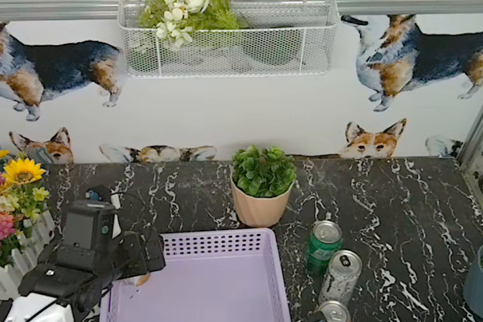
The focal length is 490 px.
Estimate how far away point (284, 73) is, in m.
0.93
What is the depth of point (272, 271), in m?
0.95
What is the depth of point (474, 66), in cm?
108.6
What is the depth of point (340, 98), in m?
1.14
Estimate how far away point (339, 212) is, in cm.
114.5
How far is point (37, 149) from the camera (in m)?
1.23
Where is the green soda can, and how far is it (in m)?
(325, 238), 0.962 m
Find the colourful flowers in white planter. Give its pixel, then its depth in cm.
(4, 219), 90.1 cm
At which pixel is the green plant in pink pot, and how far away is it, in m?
(262, 179), 1.019 m
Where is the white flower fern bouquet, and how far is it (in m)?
(187, 1), 0.793 m
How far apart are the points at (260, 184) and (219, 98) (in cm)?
24.3
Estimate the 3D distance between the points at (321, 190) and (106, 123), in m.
0.54
